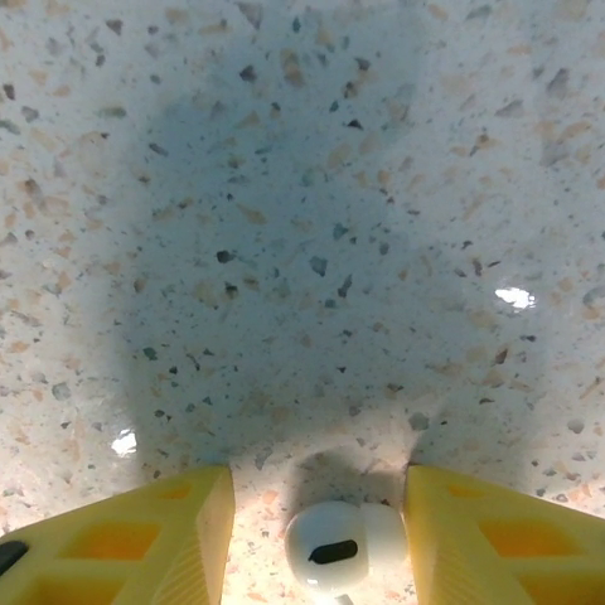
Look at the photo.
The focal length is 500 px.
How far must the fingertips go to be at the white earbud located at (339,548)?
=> 1.2 centimetres
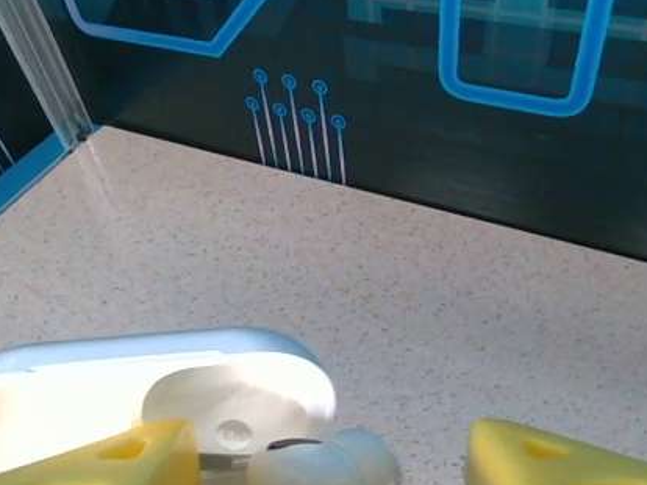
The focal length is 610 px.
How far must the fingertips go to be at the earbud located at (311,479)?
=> 0.5 centimetres
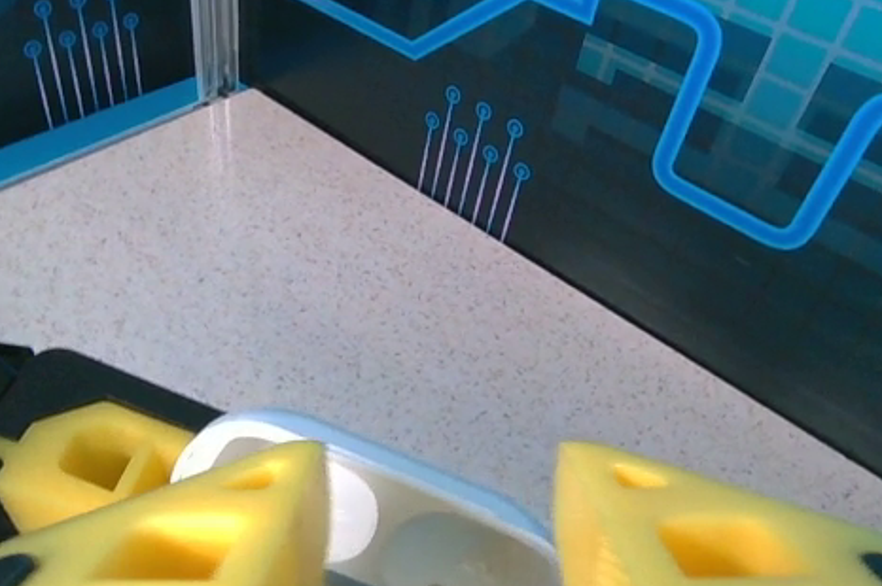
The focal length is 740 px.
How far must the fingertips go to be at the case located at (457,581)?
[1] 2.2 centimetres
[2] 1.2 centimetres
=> 1
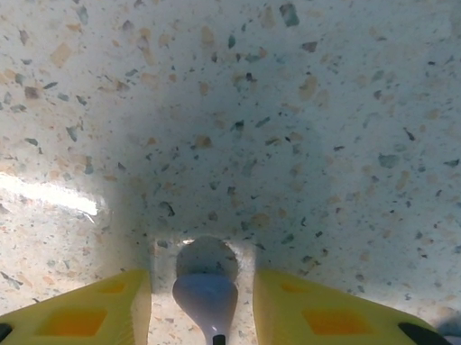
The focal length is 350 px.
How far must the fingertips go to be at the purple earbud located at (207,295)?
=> 0.9 centimetres
